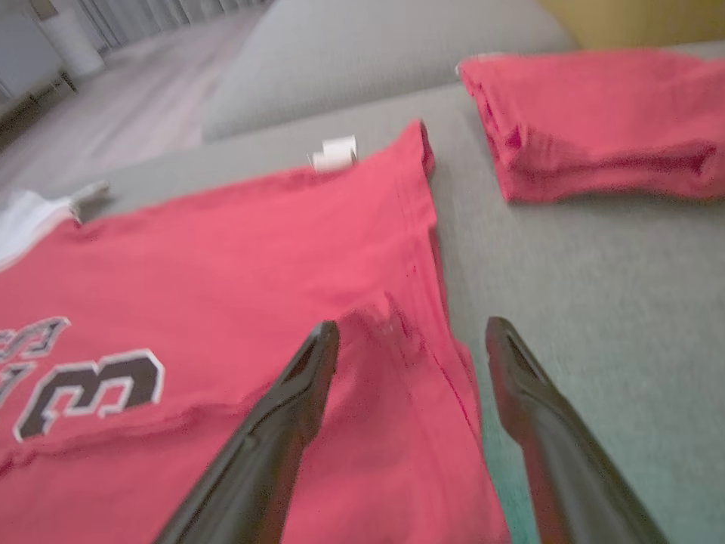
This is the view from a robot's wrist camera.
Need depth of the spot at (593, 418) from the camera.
0.121 metres

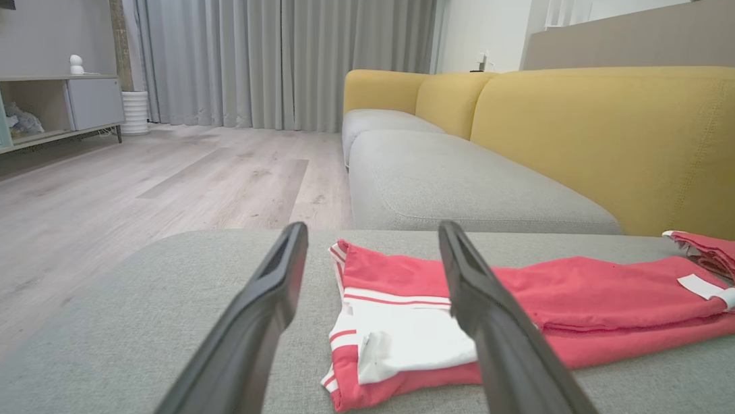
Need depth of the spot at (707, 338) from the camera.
0.273 metres

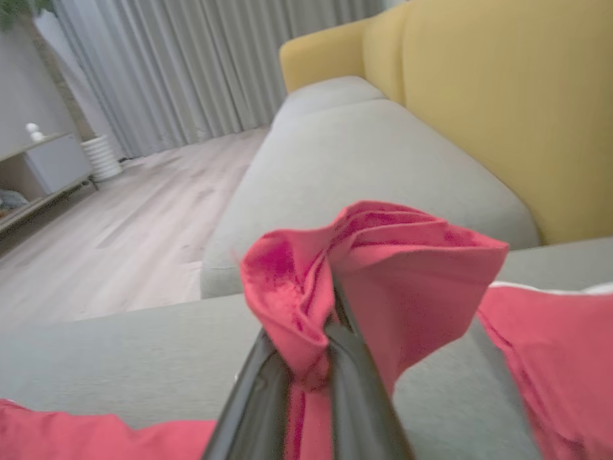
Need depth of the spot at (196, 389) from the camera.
0.261 metres

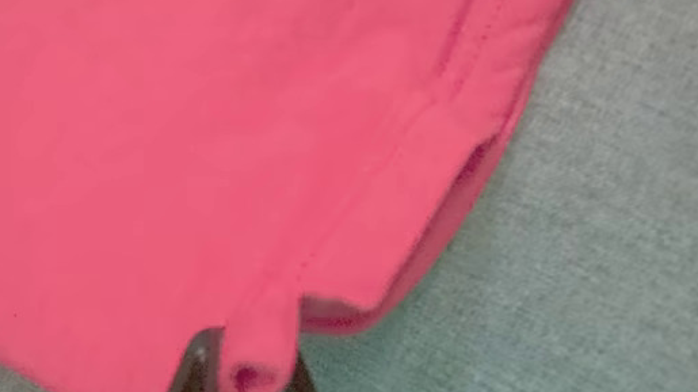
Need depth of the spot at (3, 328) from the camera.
0.142 metres

